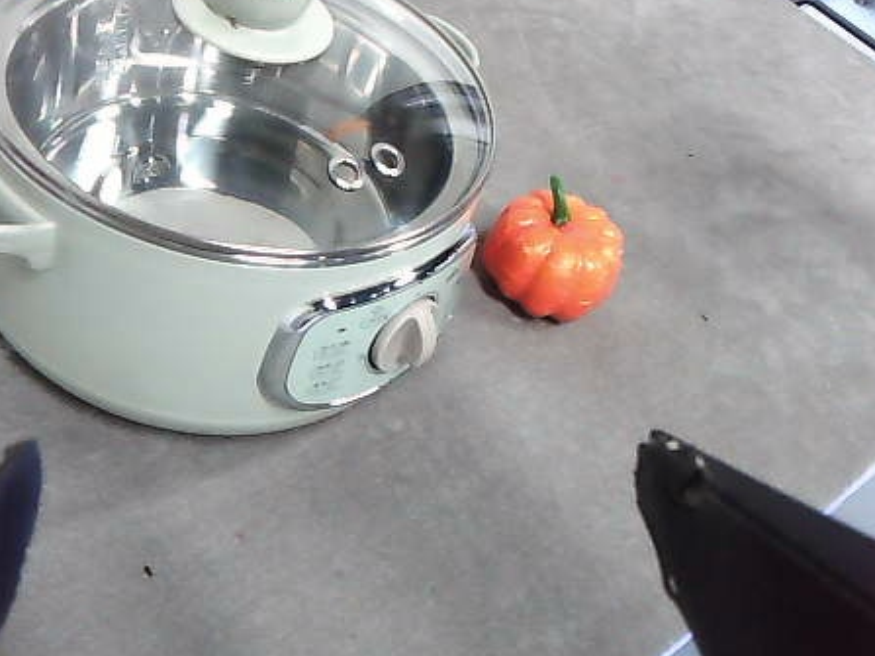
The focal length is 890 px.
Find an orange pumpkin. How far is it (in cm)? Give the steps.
Position in the image: (552, 253)
Edges: (500, 215), (610, 293)
Apparent size = √((610 − 500)² + (293 − 215)²) = 135 px
Real size ≈ 8.0 cm
Distance = focal length × real size ÷ apparent size = 890 × 8.0 ÷ 135 = 52.7 cm
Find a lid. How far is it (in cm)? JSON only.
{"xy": [296, 138], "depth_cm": 50.9}
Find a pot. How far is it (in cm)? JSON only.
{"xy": [222, 147], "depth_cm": 51.0}
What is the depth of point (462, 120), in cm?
44.5
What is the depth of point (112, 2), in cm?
44.0
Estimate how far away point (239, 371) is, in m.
0.369
